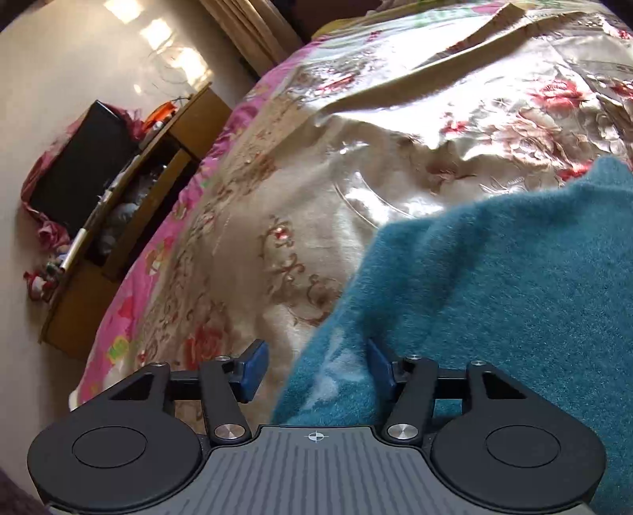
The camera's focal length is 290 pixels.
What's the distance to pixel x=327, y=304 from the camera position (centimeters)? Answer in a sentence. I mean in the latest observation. It's about 25.8cm away.
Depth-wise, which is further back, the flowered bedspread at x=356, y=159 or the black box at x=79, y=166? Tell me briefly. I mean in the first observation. Probably the black box.
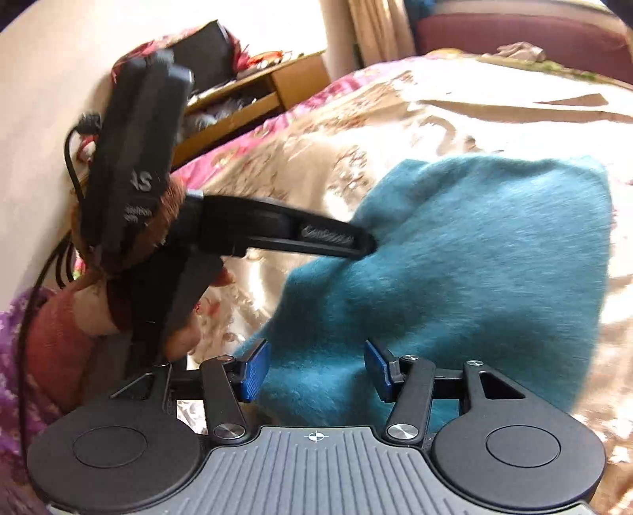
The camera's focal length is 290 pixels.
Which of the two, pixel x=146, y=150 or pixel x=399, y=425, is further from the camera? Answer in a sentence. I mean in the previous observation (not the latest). Pixel x=146, y=150, it's more distant.
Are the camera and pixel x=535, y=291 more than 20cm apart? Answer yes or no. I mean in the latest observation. No.
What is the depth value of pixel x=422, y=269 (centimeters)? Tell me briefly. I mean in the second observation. Somewhere near 17.1cm.
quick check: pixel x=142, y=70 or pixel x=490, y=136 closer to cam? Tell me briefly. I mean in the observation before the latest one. Closer: pixel x=490, y=136
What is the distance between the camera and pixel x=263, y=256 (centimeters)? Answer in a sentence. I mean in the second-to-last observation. That's 33.1cm.
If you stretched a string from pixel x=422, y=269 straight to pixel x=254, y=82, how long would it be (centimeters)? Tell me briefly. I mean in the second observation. Estimated: 136.5cm.
